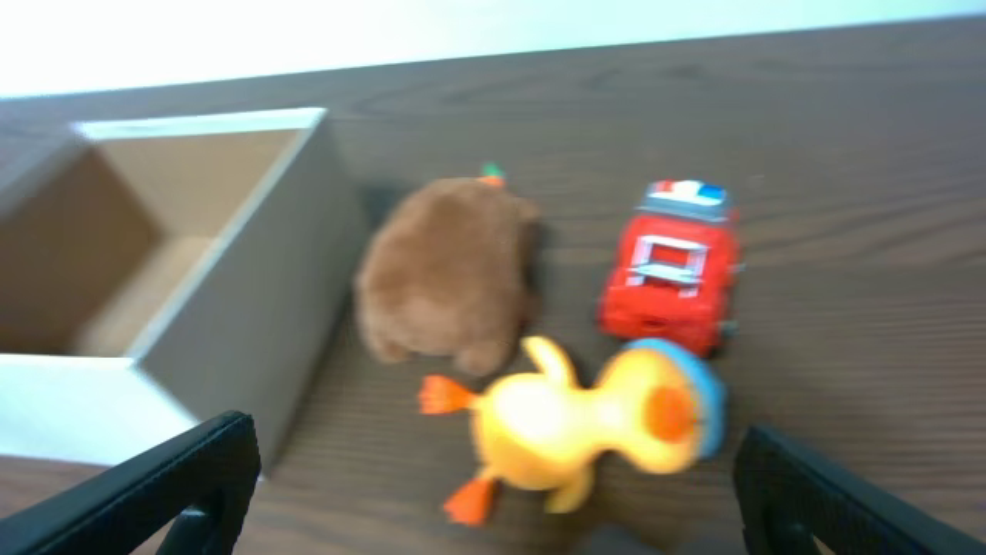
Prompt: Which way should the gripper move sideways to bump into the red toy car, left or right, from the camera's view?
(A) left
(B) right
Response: B

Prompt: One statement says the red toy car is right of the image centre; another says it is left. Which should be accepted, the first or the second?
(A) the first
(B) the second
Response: A

